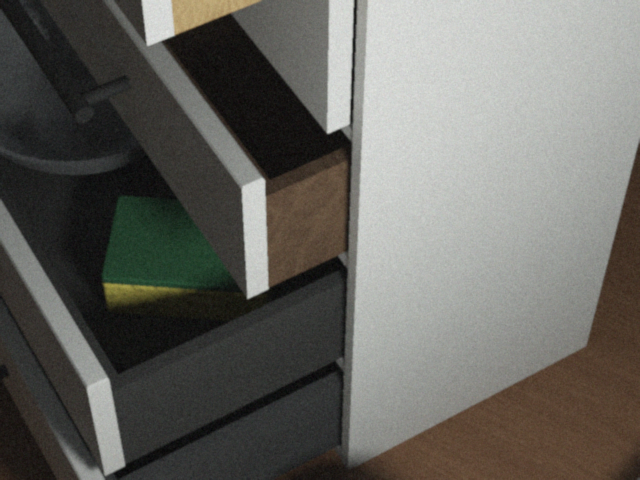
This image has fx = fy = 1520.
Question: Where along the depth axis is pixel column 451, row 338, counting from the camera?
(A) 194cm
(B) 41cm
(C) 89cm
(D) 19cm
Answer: (C)

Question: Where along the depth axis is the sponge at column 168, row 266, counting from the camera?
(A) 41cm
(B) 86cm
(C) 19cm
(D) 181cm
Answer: (B)

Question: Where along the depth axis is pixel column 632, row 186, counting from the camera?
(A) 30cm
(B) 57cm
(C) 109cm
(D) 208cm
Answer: (C)

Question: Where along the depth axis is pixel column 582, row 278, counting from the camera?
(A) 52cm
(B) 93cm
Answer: (B)

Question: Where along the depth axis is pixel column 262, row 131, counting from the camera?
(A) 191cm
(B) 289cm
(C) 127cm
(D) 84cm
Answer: (D)

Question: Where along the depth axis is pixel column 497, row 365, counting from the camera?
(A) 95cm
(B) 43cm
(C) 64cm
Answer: (A)

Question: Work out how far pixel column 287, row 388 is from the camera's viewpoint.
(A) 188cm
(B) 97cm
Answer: (B)

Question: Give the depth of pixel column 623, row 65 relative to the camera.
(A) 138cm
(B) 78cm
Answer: (B)

